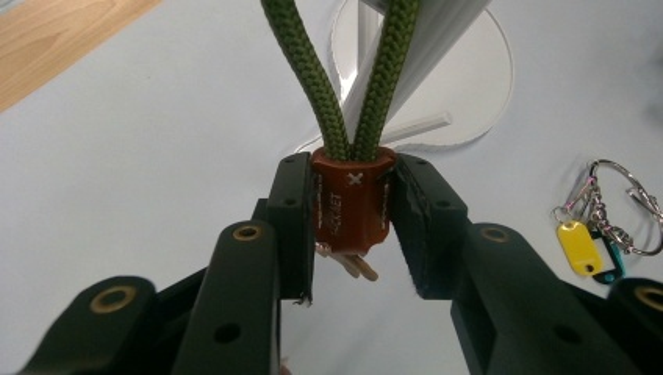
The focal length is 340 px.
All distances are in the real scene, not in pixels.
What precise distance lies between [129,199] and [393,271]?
0.199m

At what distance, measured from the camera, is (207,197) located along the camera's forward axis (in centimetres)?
24.6

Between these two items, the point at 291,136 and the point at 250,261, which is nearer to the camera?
the point at 250,261

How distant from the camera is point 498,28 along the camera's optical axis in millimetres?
312

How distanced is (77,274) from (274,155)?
154 millimetres

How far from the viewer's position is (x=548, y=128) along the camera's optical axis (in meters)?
0.315

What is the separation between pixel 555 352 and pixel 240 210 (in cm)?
22.3

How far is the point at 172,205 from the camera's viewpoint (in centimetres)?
24.1

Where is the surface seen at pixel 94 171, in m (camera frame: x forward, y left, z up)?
(0.236, 0.165, 0.011)

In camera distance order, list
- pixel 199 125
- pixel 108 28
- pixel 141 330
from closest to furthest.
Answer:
pixel 141 330
pixel 199 125
pixel 108 28

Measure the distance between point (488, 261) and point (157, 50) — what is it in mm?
282

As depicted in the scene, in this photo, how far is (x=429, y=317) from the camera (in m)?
0.258

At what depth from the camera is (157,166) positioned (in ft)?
0.800

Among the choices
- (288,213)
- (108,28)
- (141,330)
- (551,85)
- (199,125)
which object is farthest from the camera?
(551,85)

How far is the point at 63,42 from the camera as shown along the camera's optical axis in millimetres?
268

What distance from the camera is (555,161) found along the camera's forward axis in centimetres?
30.9

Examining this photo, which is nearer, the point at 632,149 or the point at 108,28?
the point at 108,28

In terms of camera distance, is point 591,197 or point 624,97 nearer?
point 591,197

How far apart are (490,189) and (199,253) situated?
240mm

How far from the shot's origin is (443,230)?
77 mm

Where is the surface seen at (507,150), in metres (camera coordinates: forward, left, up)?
(0.302, -0.159, 0.032)

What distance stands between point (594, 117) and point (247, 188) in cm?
33.7

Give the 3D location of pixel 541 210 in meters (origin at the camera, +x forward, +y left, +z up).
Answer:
(0.296, -0.187, -0.021)
